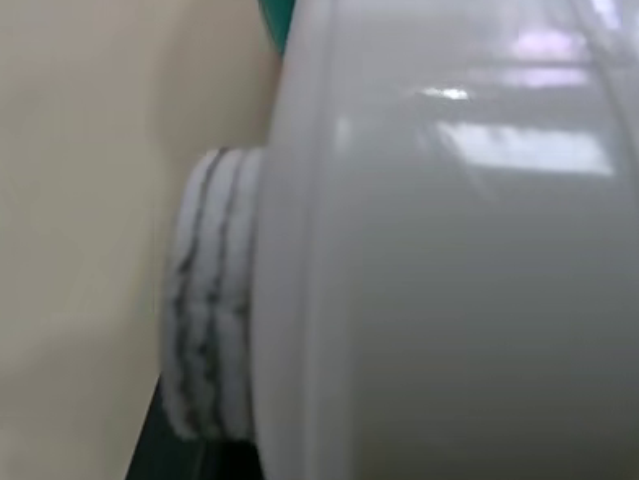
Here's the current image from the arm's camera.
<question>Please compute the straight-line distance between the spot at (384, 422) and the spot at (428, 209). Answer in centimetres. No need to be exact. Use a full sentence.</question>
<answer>In the real scene, the spot at (384, 422) and the spot at (428, 209) are separated by 2 cm, point to point.</answer>
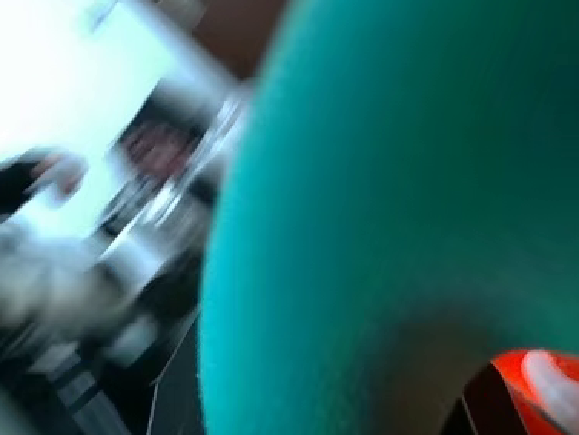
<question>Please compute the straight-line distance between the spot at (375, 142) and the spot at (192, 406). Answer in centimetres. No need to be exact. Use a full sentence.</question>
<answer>In the real scene, the spot at (375, 142) and the spot at (192, 406) are separated by 4 cm, point to point.</answer>
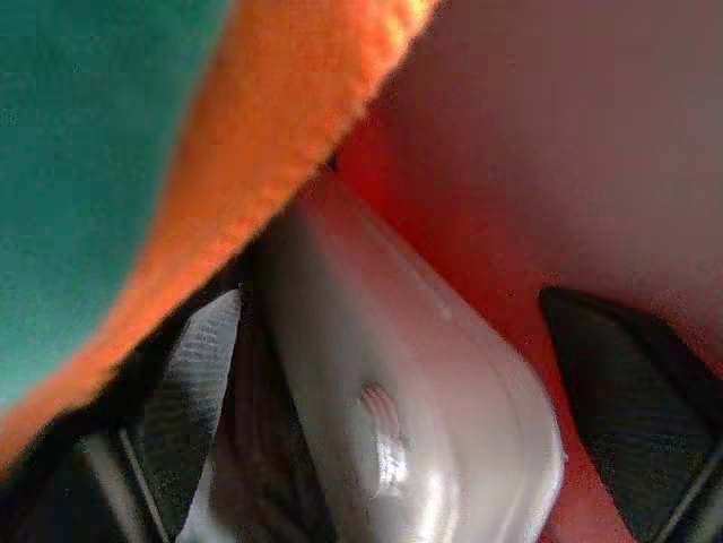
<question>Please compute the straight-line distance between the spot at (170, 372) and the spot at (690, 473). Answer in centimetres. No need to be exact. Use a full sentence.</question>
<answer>In the real scene, the spot at (170, 372) and the spot at (690, 473) are separated by 8 cm, point to point.</answer>
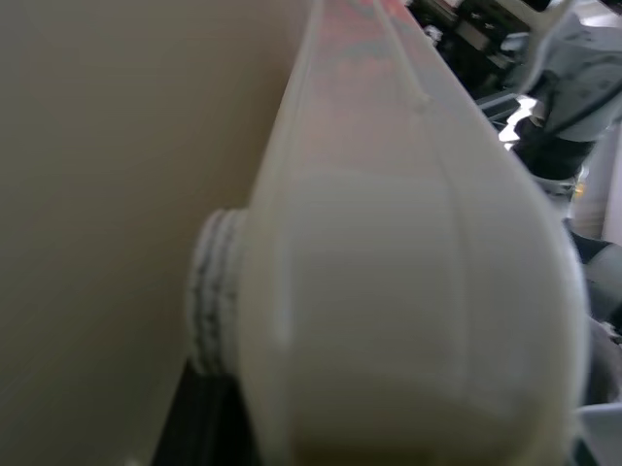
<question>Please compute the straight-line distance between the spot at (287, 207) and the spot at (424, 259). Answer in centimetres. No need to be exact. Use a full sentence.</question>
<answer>In the real scene, the spot at (287, 207) and the spot at (424, 259) are separated by 3 cm, point to point.</answer>
